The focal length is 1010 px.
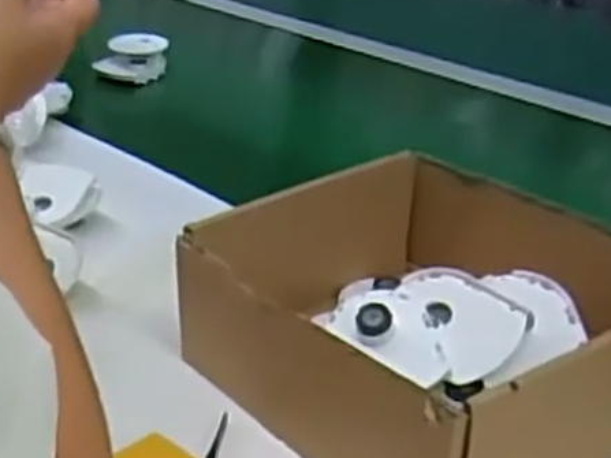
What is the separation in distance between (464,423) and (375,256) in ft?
0.844

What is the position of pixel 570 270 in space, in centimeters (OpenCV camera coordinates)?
(14.5, 2.4, 59.5)

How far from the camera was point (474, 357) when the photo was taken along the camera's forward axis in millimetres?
565

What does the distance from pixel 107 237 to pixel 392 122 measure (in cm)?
228.2

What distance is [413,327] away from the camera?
0.580 meters

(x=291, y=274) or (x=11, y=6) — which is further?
(x=291, y=274)

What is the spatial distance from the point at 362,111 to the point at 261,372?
8.071 feet

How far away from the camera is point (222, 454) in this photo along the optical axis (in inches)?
20.74

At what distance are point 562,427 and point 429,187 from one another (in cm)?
23.3

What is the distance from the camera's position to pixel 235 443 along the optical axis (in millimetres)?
535

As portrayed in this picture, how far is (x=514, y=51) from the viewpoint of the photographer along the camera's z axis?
2717 mm

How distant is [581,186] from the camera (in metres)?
2.806

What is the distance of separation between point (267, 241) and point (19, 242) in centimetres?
18.9

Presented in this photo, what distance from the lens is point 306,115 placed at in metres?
2.973

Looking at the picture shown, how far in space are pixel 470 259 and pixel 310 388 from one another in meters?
0.178

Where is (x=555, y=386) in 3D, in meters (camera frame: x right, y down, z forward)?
(0.108, 0.069, 0.465)

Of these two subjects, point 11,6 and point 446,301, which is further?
point 446,301

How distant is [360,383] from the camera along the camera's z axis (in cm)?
47.3

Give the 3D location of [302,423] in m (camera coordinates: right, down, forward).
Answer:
(-0.002, 0.099, 0.521)

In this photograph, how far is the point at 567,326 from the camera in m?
0.586
